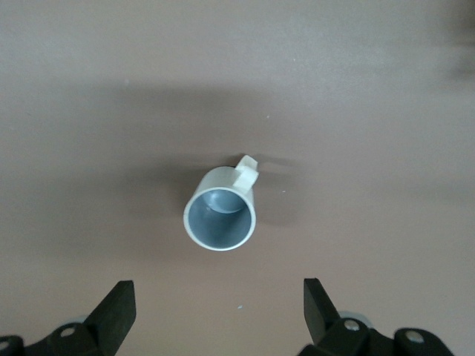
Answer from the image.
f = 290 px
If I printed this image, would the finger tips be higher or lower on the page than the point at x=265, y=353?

Higher

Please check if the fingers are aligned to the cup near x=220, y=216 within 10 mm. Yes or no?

No

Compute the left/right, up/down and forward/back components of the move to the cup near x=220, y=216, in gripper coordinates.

Left: 15 mm, down: 28 mm and forward: 272 mm

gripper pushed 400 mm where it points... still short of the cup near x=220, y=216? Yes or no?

No

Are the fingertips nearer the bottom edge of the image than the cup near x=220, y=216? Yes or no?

Yes

